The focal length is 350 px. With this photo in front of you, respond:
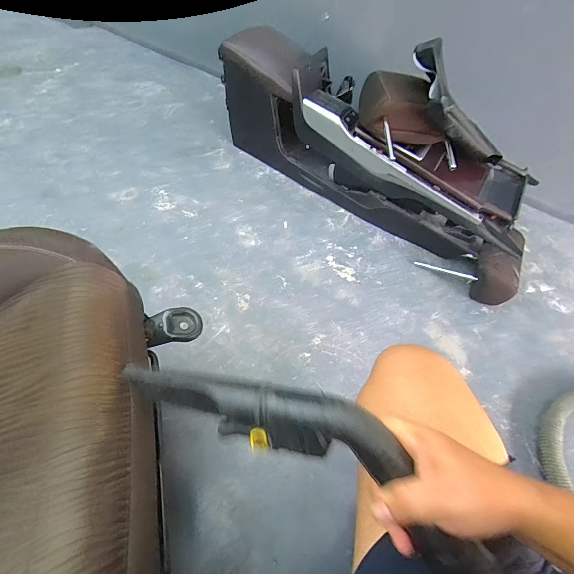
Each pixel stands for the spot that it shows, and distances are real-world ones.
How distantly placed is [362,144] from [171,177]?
2.021ft

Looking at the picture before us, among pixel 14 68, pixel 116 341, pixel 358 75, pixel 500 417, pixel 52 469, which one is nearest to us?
pixel 52 469

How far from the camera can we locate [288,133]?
1106mm

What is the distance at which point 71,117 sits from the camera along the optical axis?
128.5cm

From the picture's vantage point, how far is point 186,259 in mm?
973

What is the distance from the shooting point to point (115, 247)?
94.8 centimetres

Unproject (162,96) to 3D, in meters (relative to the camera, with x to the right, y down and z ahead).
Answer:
(-0.504, -0.768, 1.431)

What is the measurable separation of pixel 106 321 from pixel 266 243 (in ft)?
2.199

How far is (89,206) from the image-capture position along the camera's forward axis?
1.048 m

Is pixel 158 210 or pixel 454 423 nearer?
pixel 454 423

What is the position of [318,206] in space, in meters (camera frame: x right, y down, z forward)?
(0.101, -0.257, 1.125)

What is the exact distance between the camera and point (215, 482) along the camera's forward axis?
67.5 cm

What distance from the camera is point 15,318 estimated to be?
0.405m

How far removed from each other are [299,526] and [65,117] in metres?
1.474

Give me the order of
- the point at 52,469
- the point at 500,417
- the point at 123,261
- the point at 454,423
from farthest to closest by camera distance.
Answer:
the point at 123,261
the point at 500,417
the point at 454,423
the point at 52,469

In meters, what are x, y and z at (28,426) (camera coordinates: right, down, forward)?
(-0.237, 0.128, 0.325)

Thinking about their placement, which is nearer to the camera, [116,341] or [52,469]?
[52,469]

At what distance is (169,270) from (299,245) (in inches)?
14.46

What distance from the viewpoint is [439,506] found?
268 mm

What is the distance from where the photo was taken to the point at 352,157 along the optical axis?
102.6 cm

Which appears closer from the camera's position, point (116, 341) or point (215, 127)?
point (116, 341)

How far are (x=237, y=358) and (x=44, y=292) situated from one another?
468 millimetres

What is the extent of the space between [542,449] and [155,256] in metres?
1.014
